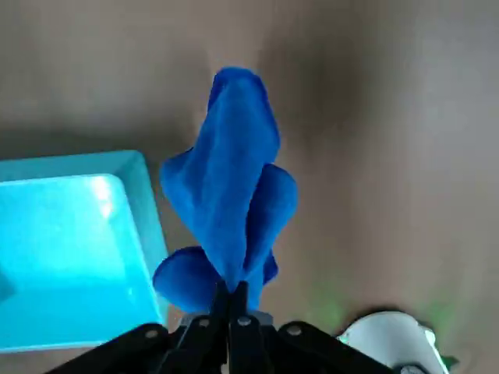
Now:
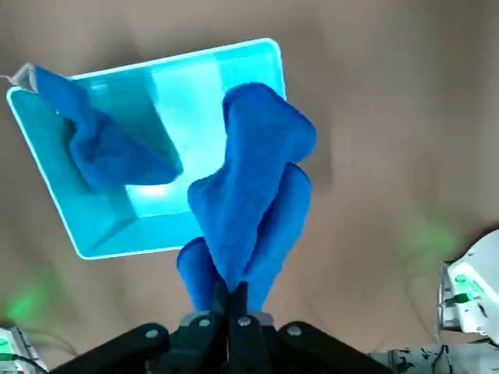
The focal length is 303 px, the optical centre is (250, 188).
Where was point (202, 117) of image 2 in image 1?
[75, 205]
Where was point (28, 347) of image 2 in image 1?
out of view
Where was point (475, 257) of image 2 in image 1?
[352, 337]
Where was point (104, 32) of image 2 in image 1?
out of view
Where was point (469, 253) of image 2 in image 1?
[347, 332]
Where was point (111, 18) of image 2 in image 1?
out of view
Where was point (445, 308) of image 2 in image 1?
hidden
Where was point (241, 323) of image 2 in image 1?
on the gripper
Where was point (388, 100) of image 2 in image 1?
hidden
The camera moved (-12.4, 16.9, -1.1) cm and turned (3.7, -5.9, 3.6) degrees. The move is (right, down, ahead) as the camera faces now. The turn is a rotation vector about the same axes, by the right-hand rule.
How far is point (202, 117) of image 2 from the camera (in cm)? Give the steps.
Match in image 1: (75, 205)
Lens distortion: small
With the camera's turn undone = (75, 205) rotated by (-3.7, 5.9, -3.6) degrees = (115, 233)
Disparity in y = 233 − 117 = 116 px
Pixels from centre = 233 − 188 = 45 px
Depth = (focal length × move down − pixels from centre × move ahead) ÷ disparity = (303 × 16.9 − 45 × (-1.1)) ÷ 116 = (5120.7 − (-49.5)) ÷ 116 = 5170.2 ÷ 116 = 44.6 cm
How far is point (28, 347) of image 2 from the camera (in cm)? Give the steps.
Match in image 1: out of view, so can't triangulate
Depth ≈ 63.0 cm
